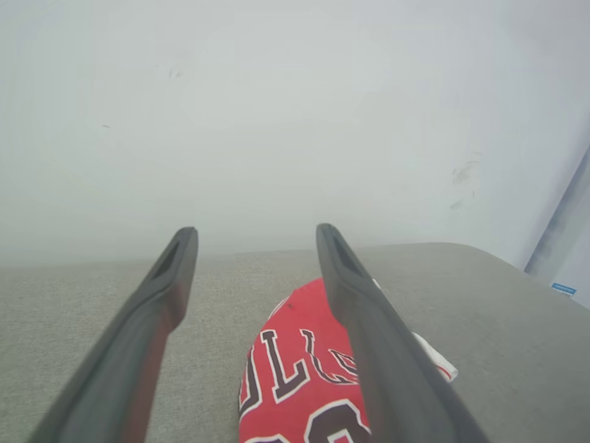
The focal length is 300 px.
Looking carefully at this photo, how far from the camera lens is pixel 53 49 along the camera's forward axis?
388mm

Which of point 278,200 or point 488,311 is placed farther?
point 278,200

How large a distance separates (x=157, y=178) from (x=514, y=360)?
56.7cm

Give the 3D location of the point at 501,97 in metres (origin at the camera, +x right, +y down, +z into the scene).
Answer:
(0.514, -0.309, 0.766)

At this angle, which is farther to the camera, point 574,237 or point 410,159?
point 574,237

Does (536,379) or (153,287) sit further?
(536,379)

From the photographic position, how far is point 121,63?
0.429m

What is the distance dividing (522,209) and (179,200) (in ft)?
3.430

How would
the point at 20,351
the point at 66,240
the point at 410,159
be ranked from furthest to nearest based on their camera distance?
the point at 410,159, the point at 66,240, the point at 20,351

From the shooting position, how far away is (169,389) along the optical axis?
0.791 ft

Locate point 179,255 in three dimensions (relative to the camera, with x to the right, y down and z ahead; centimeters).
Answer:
(-3.3, 1.0, 8.4)

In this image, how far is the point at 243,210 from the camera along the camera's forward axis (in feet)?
1.998

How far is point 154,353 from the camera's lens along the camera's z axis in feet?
0.218

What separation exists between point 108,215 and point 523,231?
1231 millimetres

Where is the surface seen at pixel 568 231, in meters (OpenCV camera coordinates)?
(0.993, 0.037, 1.133)

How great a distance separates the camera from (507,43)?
70.3cm

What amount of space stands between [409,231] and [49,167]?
803 mm

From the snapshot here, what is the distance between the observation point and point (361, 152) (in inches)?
26.15

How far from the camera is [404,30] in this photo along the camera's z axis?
0.588 metres

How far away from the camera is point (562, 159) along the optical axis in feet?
3.220

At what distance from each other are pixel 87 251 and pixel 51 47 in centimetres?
33.4

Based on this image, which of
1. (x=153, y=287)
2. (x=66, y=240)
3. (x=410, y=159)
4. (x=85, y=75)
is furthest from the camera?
(x=410, y=159)

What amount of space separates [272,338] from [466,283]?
1.222 ft
